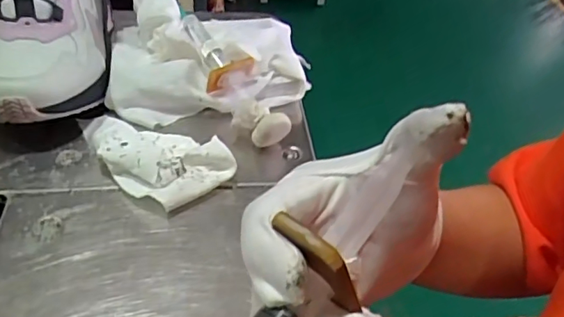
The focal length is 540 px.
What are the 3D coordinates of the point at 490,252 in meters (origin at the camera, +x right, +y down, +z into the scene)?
(0.134, 0.061, 0.348)

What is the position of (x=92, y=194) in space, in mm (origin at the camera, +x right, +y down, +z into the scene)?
(-142, 27, 407)

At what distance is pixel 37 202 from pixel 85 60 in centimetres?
13.1

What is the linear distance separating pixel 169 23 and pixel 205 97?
2.86 inches

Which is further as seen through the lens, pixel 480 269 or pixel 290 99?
pixel 290 99

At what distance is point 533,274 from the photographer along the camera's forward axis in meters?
0.37

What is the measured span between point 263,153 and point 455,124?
27.8 cm

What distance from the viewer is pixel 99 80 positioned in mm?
463

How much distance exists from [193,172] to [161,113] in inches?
3.47

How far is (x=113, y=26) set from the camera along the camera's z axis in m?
0.58

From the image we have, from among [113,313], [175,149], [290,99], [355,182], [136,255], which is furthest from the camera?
[290,99]

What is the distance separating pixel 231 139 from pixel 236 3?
208.1 cm

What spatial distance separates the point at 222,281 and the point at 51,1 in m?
0.28

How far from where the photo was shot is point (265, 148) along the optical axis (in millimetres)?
458

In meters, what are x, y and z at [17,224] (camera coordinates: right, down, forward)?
(-0.184, 0.046, 0.378)

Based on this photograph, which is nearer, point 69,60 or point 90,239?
point 90,239

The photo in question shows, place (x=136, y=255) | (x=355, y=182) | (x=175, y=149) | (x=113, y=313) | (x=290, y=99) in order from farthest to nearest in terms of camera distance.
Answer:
(x=290, y=99) → (x=175, y=149) → (x=136, y=255) → (x=113, y=313) → (x=355, y=182)

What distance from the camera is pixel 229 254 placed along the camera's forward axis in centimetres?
37.4

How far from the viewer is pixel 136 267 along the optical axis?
14.18 inches

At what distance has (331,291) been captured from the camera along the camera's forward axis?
0.624ft

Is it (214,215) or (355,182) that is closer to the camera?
(355,182)

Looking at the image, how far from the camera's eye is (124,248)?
0.37 metres

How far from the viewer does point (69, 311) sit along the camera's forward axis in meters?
0.33
